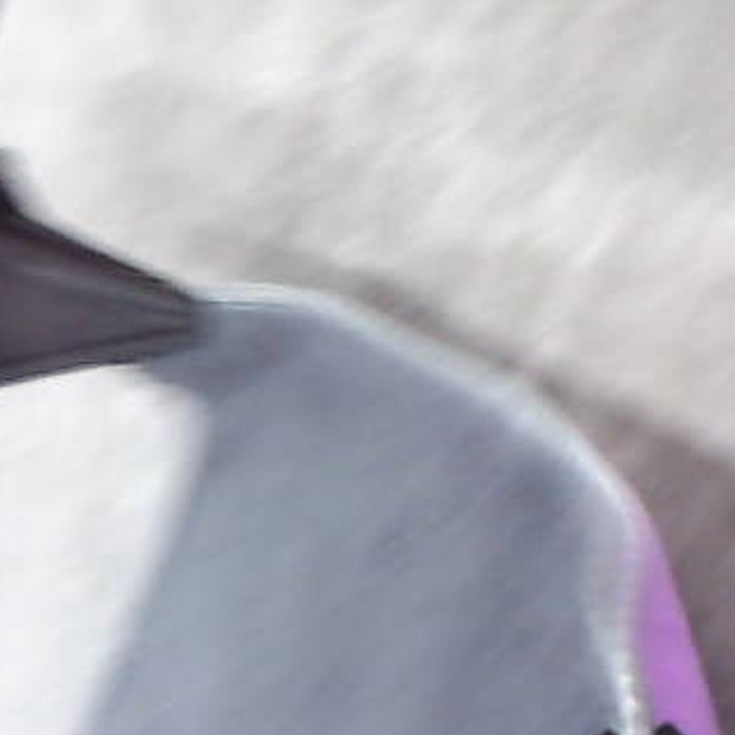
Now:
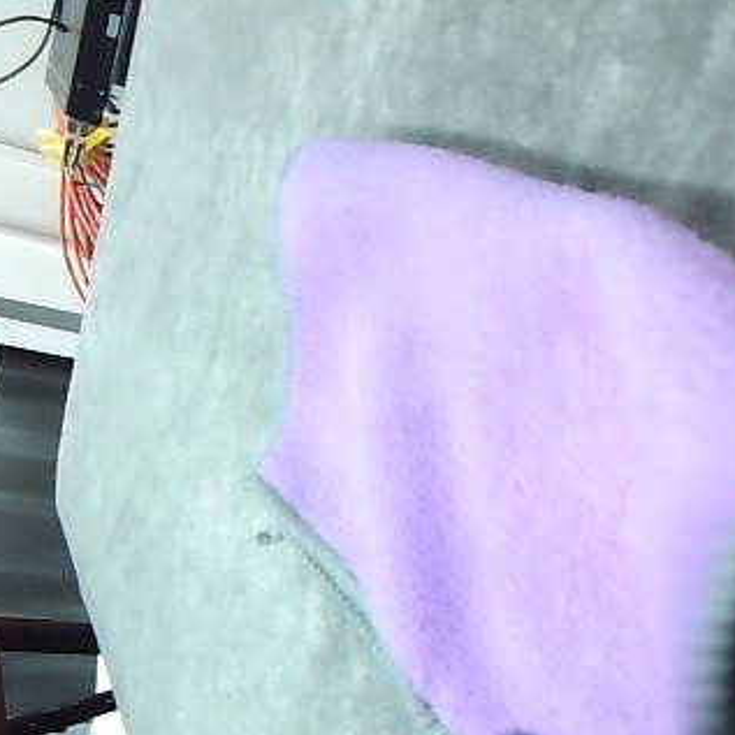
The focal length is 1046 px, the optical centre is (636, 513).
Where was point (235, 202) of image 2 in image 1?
[15, 530]
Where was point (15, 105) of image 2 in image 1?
out of view
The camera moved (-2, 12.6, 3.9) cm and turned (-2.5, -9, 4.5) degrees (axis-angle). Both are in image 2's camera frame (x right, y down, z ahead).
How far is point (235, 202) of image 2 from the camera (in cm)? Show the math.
Match in image 1: (15, 530)
Lens distortion: small
Corrected for the turn = (15, 530) rotated by (2.5, 9, -4.5) degrees = (221, 524)
Disparity in y = 524 - 202 = 322 px
Pixels from centre = 524 - 513 = 11 px
Depth = (focal length * move down - pixels from centre * move ahead) / disparity = (1046 * 12.6 - 11 * 3.9) / 322 = (13179.6 - 42.9) / 322 = 13136.7 / 322 = 40.8 cm
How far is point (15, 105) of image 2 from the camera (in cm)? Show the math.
Match in image 1: out of view, so can't triangulate
Depth by eye ~ 181.6 cm
